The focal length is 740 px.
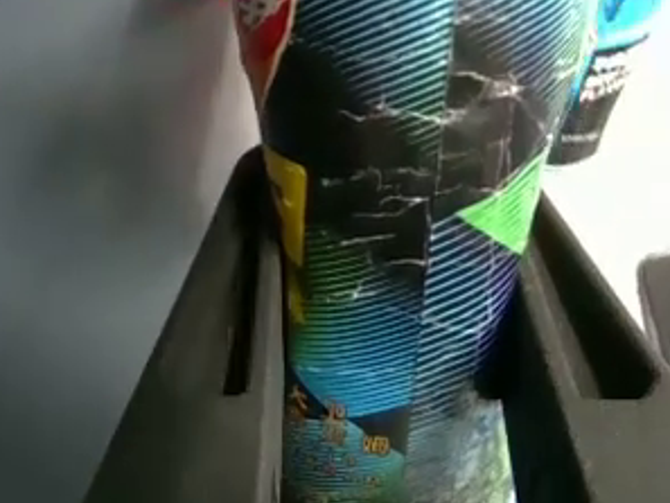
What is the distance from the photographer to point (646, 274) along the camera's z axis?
0.525 meters

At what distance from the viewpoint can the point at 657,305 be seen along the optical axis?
49.5 centimetres

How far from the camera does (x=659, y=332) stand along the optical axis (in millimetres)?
473

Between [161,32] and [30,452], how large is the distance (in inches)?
10.15

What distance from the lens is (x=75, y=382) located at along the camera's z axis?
224 millimetres

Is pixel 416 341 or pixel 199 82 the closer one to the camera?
pixel 416 341

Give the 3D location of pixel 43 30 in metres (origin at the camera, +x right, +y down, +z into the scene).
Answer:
(-0.150, -0.113, 0.372)

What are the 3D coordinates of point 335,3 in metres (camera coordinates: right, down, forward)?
(0.000, -0.024, 0.070)

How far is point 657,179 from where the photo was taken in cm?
65.3

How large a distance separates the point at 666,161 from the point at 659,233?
0.119 metres

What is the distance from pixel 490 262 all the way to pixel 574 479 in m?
0.026

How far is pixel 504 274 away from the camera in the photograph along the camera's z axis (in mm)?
92

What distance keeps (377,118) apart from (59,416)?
0.172 metres

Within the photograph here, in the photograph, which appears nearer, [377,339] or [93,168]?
[377,339]

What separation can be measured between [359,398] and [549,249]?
33 mm

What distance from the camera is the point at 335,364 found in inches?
3.84

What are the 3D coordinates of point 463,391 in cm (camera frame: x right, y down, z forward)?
(1.7, 1.8, 9.9)

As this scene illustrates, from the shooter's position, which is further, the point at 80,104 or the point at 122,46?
the point at 122,46

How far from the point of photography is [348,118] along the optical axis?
0.254ft

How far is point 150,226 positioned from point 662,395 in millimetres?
227

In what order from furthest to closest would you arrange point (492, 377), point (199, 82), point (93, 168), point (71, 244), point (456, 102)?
point (199, 82), point (93, 168), point (71, 244), point (492, 377), point (456, 102)

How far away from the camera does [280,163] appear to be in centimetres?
8.6

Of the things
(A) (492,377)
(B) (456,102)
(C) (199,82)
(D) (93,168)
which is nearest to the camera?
(B) (456,102)
